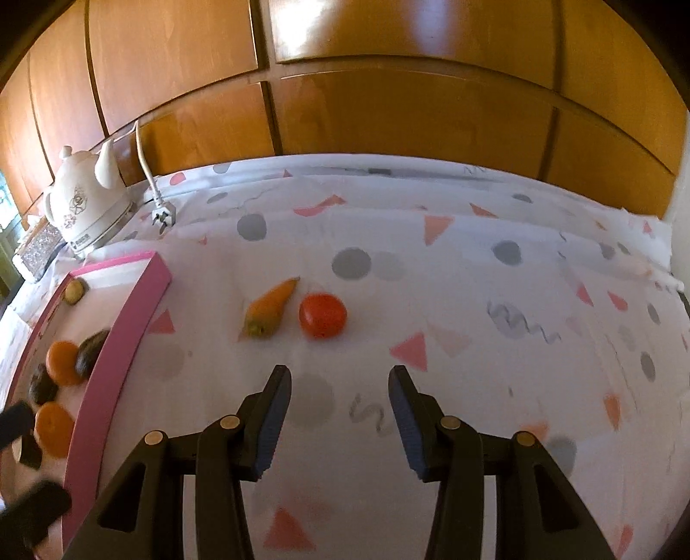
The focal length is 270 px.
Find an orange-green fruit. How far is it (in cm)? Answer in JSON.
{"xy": [262, 318], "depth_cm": 16.0}
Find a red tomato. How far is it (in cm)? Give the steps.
Position in the image: (322, 312)
Endpoints: (299, 315), (346, 315)
Size in pixels = 346 − 299 = 47 px
Physical size ≈ 2.9 cm
Depth = focal length × physical size / size in pixels = 270 × 2.9 / 47 = 16.7 cm
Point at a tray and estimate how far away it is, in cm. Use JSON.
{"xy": [145, 281], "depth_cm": 16.9}
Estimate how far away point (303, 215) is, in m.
0.219
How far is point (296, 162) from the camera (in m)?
0.317
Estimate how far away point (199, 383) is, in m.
0.143
